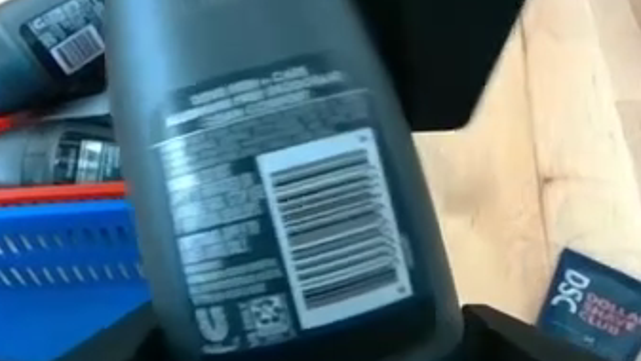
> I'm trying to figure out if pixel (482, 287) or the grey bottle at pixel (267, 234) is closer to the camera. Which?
The nearer one is the grey bottle at pixel (267, 234).
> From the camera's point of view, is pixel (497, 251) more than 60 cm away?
no
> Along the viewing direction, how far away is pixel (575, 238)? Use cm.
The depth is 28.4 cm.
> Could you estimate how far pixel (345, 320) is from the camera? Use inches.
Around 3.1 in.
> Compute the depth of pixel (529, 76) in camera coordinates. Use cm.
Pixel (529, 76) sits about 34.5 cm away.
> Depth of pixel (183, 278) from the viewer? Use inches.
Pixel (183, 278) sits about 3.1 in away.
